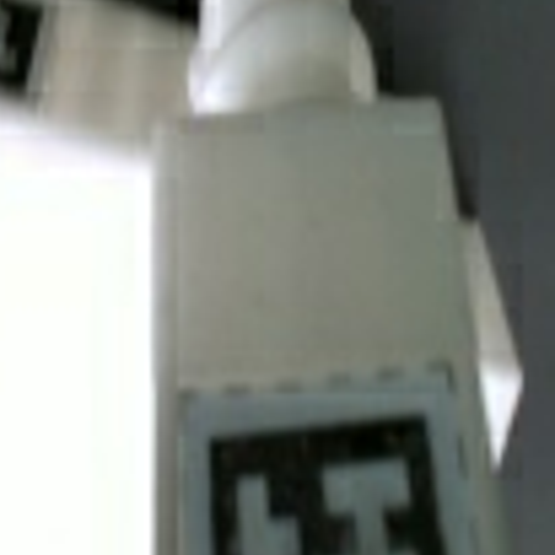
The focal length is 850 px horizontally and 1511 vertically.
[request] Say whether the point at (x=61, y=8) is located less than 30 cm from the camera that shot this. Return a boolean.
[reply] True
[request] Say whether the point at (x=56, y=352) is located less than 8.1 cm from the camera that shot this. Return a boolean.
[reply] False
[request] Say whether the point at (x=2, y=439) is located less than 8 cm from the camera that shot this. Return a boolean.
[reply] False
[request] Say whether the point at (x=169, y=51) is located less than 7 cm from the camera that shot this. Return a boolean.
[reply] False
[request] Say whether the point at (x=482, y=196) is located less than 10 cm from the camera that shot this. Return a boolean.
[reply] False
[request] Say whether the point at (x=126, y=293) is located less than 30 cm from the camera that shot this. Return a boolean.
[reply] True
